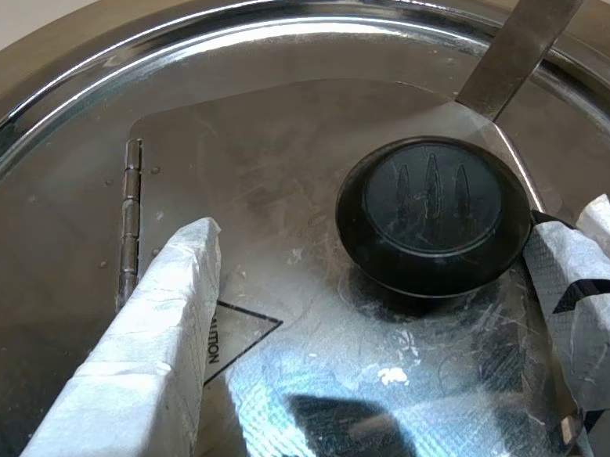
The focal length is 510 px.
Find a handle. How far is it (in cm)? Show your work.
Location: (525, 39)
Opposite edges: (508, 17), (550, 48)
Span in the image = sqrt((550 - 508)^2 + (48 - 17)^2) = 52 px
Physical span ≈ 1.4 cm
Depth = focal length * physical span / span in the image = 510 * 1.4 / 52 = 13.7 cm
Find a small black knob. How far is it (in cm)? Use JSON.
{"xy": [434, 216], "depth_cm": 11.0}
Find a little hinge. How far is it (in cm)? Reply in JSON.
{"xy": [130, 203], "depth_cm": 14.3}
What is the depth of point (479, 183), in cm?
11.3
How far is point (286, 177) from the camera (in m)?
0.148
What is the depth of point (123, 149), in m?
0.158
